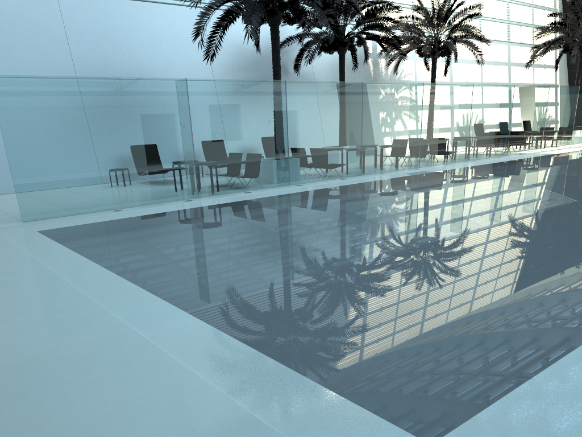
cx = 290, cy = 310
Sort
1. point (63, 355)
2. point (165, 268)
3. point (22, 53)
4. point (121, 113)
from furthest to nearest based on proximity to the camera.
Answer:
1. point (22, 53)
2. point (121, 113)
3. point (165, 268)
4. point (63, 355)

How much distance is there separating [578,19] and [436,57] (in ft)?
24.7

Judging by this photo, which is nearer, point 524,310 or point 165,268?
point 524,310

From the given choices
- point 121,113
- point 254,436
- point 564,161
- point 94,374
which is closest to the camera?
point 254,436

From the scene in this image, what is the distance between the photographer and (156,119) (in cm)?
1092

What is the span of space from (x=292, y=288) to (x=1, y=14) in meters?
14.9

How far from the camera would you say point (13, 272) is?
20.5 feet

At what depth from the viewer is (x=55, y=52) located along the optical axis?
15.3 metres

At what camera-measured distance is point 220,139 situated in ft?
39.4

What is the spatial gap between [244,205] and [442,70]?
21.0 metres

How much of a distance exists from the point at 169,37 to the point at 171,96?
8.20 m

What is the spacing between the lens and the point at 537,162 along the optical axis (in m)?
17.5

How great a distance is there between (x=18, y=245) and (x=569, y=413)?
7917 millimetres

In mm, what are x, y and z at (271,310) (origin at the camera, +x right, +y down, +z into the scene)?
(-181, 1, 4712)

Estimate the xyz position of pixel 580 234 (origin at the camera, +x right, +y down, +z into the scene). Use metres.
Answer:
(4.13, -1.09, 7.07)

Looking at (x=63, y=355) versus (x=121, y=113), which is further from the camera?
(x=121, y=113)

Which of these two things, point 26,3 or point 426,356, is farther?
point 26,3

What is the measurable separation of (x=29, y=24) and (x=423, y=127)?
12.6 metres

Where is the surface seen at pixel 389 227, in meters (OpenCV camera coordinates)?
(1.60, -1.36, 8.11)

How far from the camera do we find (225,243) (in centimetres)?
747

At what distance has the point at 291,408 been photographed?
305cm

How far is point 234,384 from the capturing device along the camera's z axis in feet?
11.0

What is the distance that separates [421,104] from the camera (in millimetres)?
16211
